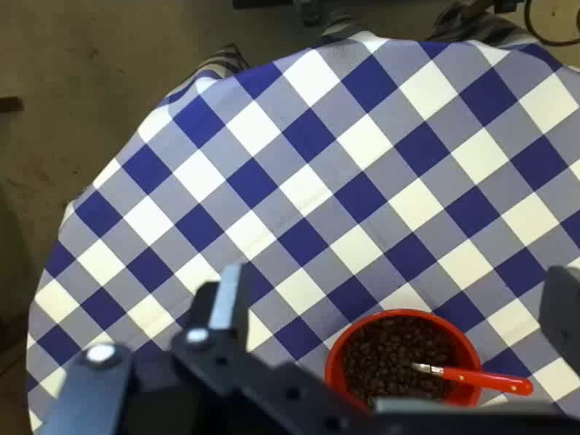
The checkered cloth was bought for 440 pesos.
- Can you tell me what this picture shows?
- A robot gripper is above a table with a blue and white checkered cloth, where a red bowl of coffee beans holds a red-handled utensil.
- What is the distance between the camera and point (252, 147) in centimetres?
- The z-distance from the camera to point (252, 147) is 59.1 cm.
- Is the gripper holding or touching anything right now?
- It doesn't appear to be holding anything.
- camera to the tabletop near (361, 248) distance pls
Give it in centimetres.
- The range from the camera to the tabletop near (361, 248) is 60.3 cm.
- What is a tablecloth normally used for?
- Covering and protecting a table
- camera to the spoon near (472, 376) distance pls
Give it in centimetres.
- From where the picture was taken, the spoon near (472, 376) is about 55.9 cm away.
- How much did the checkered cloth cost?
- 440 pesos
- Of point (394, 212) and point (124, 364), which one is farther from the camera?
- Measured from the camera, the farther of point (124, 364) and point (394, 212) is point (394, 212).
